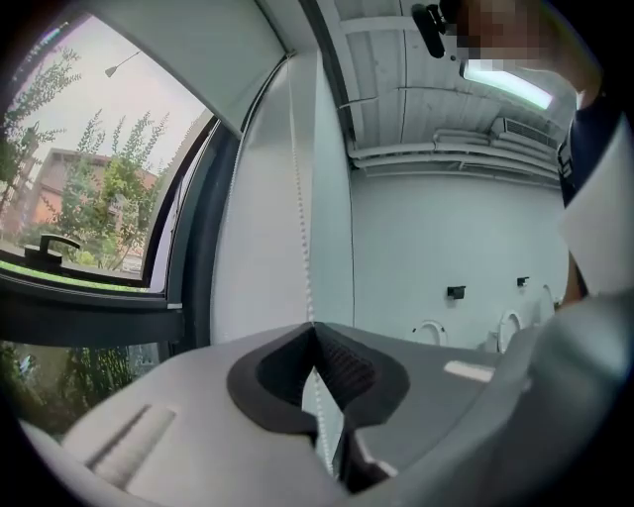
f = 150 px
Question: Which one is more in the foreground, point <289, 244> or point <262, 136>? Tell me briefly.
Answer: Point <289, 244>.

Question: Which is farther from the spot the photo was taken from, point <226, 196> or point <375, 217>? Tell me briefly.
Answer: The more distant is point <375, 217>.

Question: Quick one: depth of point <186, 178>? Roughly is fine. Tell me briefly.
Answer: Roughly 33 cm.

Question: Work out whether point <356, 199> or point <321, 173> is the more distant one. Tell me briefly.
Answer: Point <356, 199> is farther.

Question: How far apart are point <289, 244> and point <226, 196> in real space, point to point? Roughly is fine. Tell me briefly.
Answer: roughly 23 cm

